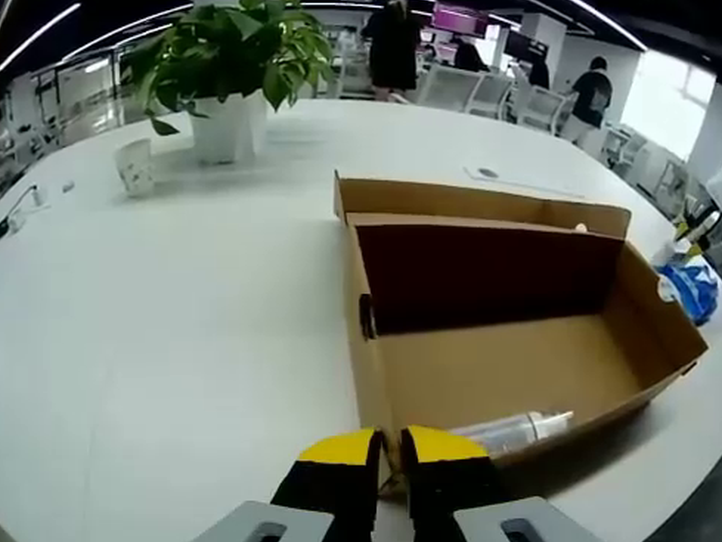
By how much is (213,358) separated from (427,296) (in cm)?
17.9

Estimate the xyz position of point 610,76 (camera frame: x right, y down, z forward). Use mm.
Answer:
(4463, -3808, 3529)

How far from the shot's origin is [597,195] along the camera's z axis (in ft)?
1.889

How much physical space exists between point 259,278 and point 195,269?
7.6 centimetres

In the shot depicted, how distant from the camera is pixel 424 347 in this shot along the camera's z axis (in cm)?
23.8

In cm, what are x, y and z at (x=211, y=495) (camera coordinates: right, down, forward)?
(-10.0, 13.8, 14.3)

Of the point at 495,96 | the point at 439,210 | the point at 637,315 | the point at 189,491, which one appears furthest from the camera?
the point at 495,96

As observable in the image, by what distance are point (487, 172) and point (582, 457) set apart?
1.691 feet

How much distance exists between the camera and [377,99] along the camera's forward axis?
248.1 centimetres

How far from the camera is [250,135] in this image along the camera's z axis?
478mm

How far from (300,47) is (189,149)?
316 mm

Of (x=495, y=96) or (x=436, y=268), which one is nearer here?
(x=436, y=268)

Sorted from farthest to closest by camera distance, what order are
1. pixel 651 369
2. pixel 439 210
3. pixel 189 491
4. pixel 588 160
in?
1. pixel 588 160
2. pixel 439 210
3. pixel 651 369
4. pixel 189 491

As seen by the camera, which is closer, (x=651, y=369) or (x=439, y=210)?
(x=651, y=369)

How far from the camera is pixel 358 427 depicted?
0.623 feet

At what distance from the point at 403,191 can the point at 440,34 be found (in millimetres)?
3523

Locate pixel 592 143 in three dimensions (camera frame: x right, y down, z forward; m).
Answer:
(2.867, -1.690, 2.911)

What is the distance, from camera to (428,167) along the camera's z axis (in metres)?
0.523

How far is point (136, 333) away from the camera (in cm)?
22.8

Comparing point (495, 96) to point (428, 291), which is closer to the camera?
point (428, 291)

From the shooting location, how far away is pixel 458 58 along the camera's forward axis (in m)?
2.337

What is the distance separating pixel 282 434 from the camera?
0.596 feet

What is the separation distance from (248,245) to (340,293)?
0.403ft
